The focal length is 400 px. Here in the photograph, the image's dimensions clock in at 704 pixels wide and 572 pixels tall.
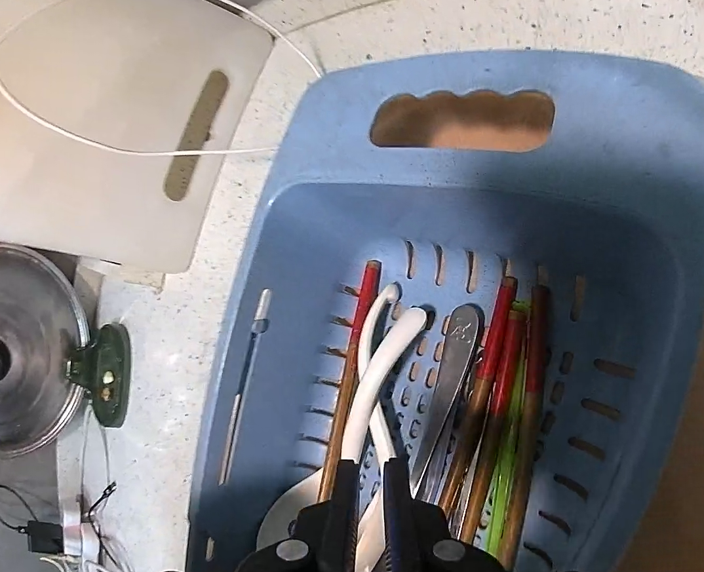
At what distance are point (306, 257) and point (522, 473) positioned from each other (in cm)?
14.3

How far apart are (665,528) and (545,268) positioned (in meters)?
0.119

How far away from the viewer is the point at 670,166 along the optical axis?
0.278 feet

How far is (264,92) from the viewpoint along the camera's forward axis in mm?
360

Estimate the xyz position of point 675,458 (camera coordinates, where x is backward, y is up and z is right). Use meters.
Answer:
(-0.103, -0.056, 0.119)

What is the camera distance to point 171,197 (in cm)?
34.1

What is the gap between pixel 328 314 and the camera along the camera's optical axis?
219mm

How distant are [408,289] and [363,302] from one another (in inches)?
0.97

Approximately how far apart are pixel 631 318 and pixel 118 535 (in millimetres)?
599

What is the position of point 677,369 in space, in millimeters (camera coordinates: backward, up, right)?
(-74, -16, 79)

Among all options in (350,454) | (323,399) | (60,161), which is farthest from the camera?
(60,161)

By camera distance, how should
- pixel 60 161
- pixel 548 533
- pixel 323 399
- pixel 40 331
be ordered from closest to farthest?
1. pixel 548 533
2. pixel 323 399
3. pixel 60 161
4. pixel 40 331

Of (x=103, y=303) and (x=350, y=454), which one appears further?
(x=103, y=303)

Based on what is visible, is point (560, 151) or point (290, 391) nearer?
point (560, 151)

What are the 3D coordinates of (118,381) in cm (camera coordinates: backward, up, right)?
(-41.4, -10.0, -28.0)

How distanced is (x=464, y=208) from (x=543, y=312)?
0.199 ft

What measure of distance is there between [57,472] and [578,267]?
73.1 cm

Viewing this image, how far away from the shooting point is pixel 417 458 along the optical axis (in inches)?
7.02

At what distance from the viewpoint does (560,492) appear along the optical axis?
0.138 meters

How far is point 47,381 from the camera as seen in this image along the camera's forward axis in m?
0.440

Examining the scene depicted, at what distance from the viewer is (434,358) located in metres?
0.193

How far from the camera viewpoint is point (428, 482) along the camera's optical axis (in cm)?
17.1

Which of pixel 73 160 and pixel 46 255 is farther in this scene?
pixel 46 255
